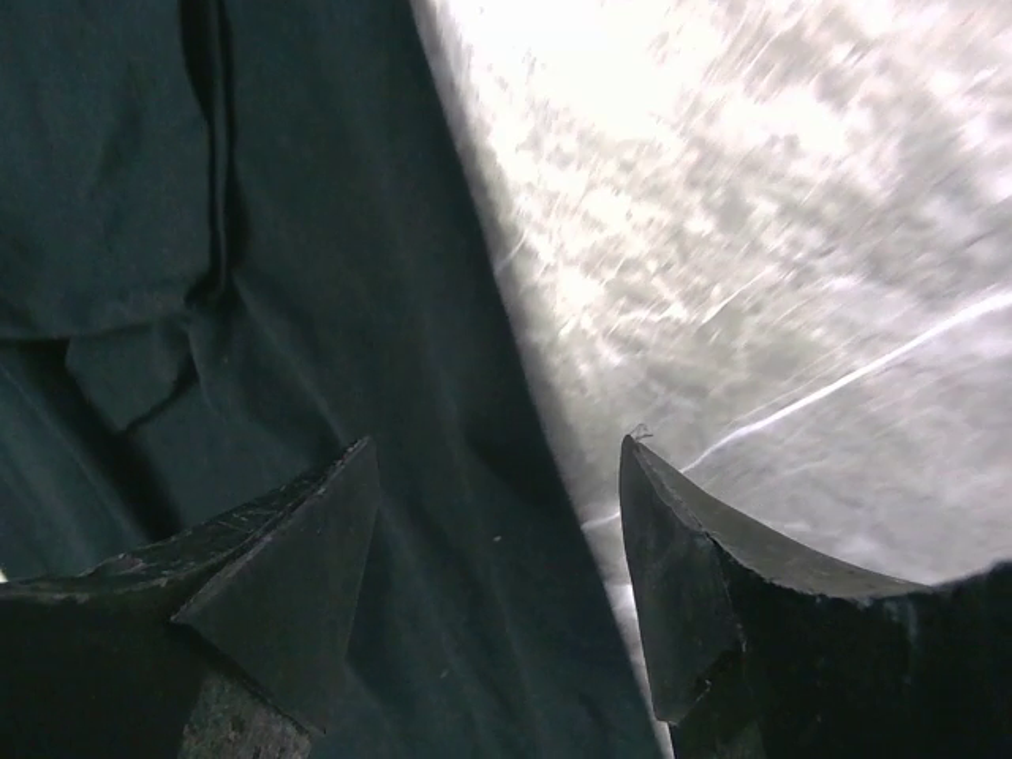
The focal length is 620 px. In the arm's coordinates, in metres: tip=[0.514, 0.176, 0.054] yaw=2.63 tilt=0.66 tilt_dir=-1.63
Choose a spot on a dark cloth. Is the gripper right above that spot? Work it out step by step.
Dark cloth: at (247, 285)
Spot straight below the gripper: (531, 416)
Error right in the image ≈ -0.089 m
Error up in the image ≈ 0.034 m
Image right, in the arm's axes = (cos(yaw), sin(yaw)) = (cos(2.63), sin(2.63)) = (-0.872, 0.490)
Image up, in the arm's axes = (-sin(yaw), cos(yaw)) = (-0.490, -0.872)
Move = error right × image right + error up × image up = -0.089 × (-0.872, 0.490) + 0.034 × (-0.490, -0.872) = (0.061, -0.073) m
Goal = tip + move = (0.514, 0.176) + (0.061, -0.073) = (0.575, 0.103) m
Distance to move = √(0.061² + (-0.073)²) = 0.095 m
Lined up (within 0.02 m)? 0.095 ≥ 0.02, so no
